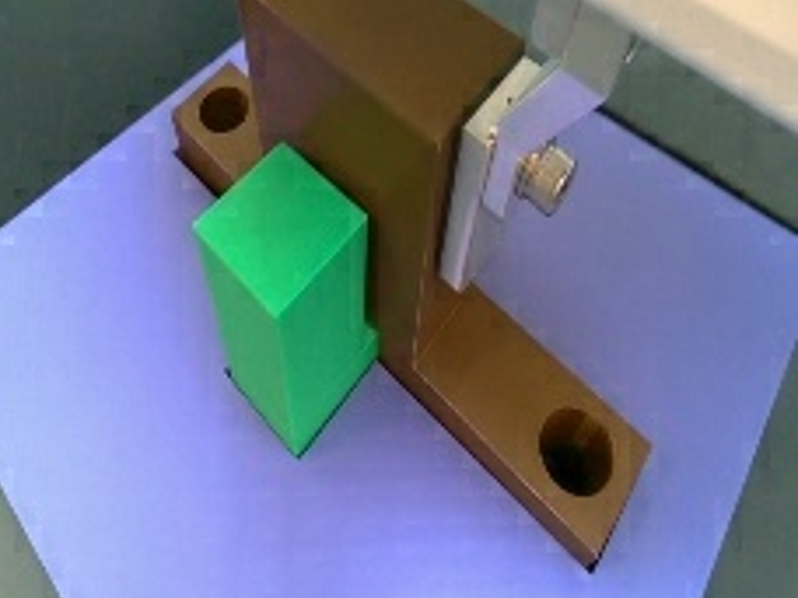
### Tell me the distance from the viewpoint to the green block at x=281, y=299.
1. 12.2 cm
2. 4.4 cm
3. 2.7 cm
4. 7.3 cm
1. 12.2 cm

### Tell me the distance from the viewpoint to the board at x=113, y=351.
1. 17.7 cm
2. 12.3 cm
1. 17.7 cm

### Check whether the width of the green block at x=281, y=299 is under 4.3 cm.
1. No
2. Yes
1. No

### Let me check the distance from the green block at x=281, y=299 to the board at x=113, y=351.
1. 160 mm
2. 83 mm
2. 83 mm

